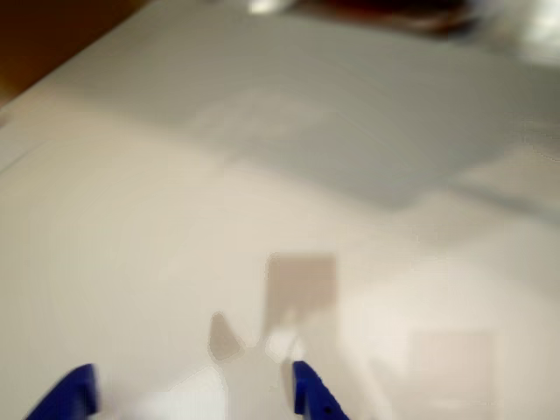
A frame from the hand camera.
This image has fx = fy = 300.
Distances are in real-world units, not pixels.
(1) Work out how far the spot at [172, 248] is from the spot at [109, 47].
Solution: approximately 26.4 cm
(2) Work out how far the spot at [45, 164] is from the spot at [25, 69].
Solution: approximately 11.9 cm
(3) Work out how far the spot at [211, 133] is from the spot at [418, 105].
Solution: approximately 16.3 cm
(4) With the spot at [211, 133] as zero, what's the depth of the spot at [109, 47]?
Solution: approximately 8.1 cm
(5) Are the camera and the spot at [172, 248] separated by more than 42 cm?
Solution: no
